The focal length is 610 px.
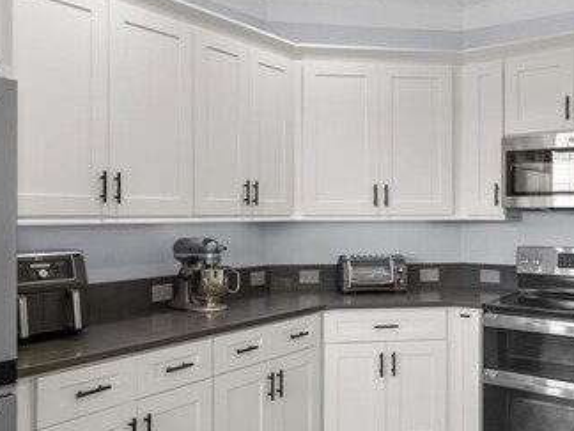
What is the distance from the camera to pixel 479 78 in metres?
3.71

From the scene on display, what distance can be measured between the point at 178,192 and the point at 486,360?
1.88 meters

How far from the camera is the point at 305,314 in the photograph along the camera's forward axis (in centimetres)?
323

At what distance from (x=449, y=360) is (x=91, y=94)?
235cm

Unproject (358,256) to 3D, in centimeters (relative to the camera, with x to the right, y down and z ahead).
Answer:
(45, 25, 375)

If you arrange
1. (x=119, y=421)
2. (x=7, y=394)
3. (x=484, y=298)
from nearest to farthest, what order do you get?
(x=7, y=394), (x=119, y=421), (x=484, y=298)

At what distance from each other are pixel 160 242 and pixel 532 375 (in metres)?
2.08

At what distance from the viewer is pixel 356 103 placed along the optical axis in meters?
3.70

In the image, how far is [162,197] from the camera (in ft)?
9.24

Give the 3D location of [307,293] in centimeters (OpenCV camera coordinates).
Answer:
(13, 49, 379)

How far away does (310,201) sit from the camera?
3.67 metres

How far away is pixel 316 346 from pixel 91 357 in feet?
4.66

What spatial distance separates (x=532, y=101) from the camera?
3506 millimetres

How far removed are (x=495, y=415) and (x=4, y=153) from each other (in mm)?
2730

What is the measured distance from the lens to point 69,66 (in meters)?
2.45

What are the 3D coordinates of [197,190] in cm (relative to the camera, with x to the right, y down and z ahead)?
(-43, -12, 299)

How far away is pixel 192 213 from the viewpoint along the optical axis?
116 inches

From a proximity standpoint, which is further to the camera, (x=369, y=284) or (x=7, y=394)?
(x=369, y=284)

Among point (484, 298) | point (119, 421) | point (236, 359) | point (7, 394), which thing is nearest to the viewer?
point (7, 394)

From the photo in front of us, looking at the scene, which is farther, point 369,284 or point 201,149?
point 369,284

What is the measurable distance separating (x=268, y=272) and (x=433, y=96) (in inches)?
60.0

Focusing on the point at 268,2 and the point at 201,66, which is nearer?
the point at 201,66

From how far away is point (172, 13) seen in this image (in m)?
2.88
